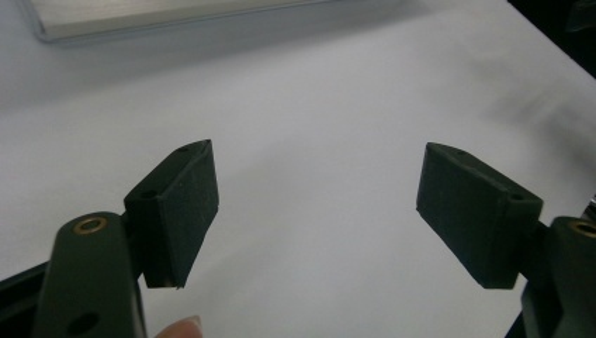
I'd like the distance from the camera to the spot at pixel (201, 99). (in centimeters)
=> roughly 20.8 centimeters
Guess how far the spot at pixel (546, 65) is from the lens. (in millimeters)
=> roughly 418 millimeters
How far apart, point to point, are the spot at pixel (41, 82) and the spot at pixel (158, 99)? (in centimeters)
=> roughly 6.3 centimeters
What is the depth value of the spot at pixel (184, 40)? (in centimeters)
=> roughly 22.7 centimeters
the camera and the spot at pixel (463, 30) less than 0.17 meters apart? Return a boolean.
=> false
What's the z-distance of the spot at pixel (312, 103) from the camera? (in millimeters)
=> roughly 240 millimeters
